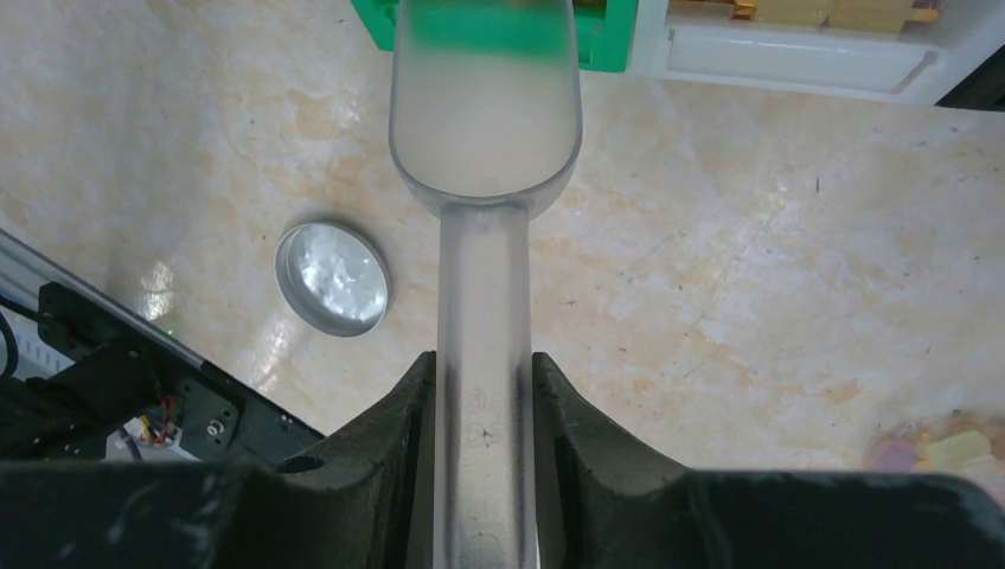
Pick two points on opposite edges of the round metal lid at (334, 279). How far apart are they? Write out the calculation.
Real span ~ 8.6 cm
Edge pixels: (287, 232), (378, 322)
Span in pixels = sqrt((378 - 287)**2 + (322 - 232)**2) = 128 px
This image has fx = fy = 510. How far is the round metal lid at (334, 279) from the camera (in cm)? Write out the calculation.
Distance from the camera = focal length * real span / span in pixels = 510 * 8.6 / 128 = 34.3 cm
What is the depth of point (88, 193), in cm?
38.4
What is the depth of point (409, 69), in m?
0.14
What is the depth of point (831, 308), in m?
0.28
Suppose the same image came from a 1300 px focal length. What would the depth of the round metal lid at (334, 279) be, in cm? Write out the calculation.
Distance from the camera = focal length * real span / span in pixels = 1300 * 8.6 / 128 = 87.3 cm
